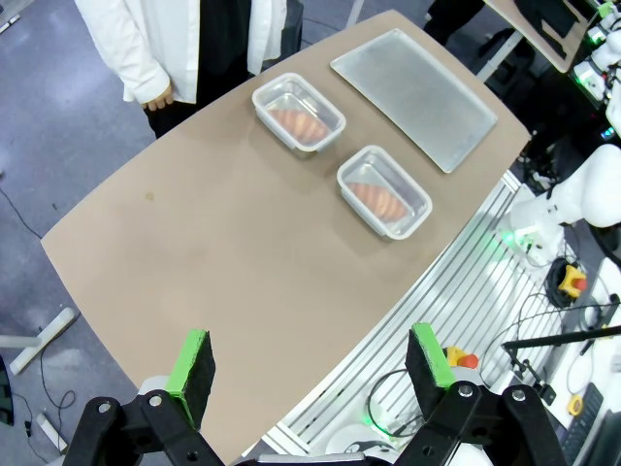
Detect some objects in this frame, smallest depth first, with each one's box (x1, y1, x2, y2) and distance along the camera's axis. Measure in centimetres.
red emergency stop button: [457, 354, 478, 369]; 72.0 cm
orange croissant: [347, 183, 408, 222]; 73.2 cm
clear plastic container: [337, 146, 433, 240]; 74.6 cm
orange croissant: [270, 110, 329, 145]; 76.3 cm
black keyboard: [561, 383, 604, 466]; 77.0 cm
clear plastic container: [252, 73, 346, 154]; 77.5 cm
translucent rectangular tray: [331, 29, 497, 173]; 85.0 cm
red emergency stop button: [572, 279, 588, 291]; 86.7 cm

